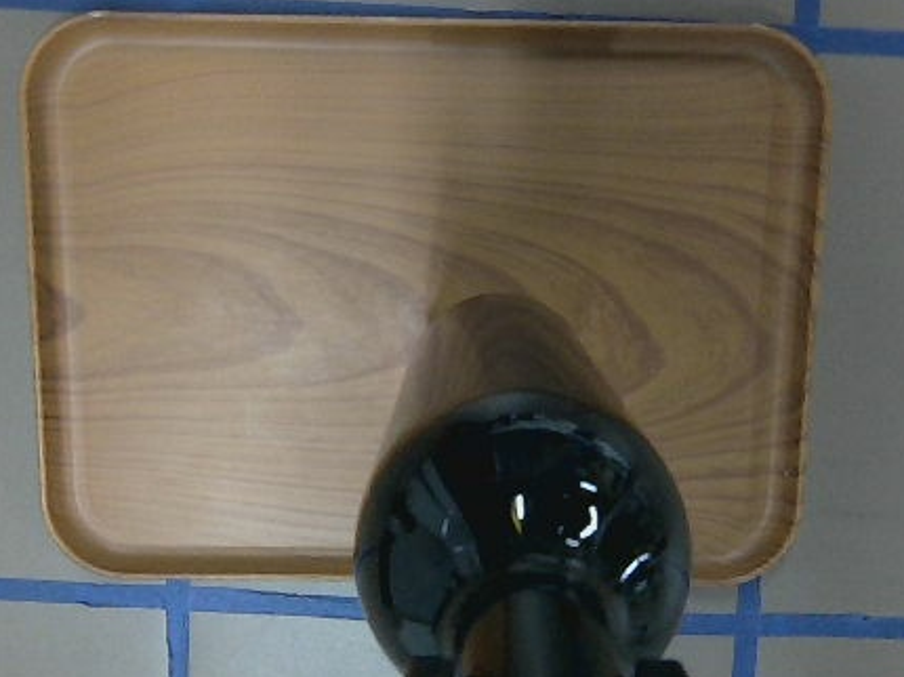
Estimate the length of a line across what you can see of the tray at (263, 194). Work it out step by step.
Actual size ≈ 31.3 cm
Opposite edges: (34, 293), (812, 302)
Size in the image = √((812 - 34)² + (302 - 293)²) = 778 px
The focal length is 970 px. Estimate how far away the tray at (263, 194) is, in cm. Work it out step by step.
Distance from the camera = focal length × actual size / size in the image = 970 × 31.3 / 778 = 39.0 cm
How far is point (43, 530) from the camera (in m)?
0.408
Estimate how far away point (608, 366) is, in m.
0.398
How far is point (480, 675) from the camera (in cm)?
15.6
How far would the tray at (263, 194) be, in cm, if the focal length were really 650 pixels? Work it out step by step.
Distance from the camera = focal length × actual size / size in the image = 650 × 31.3 / 778 = 26.2 cm
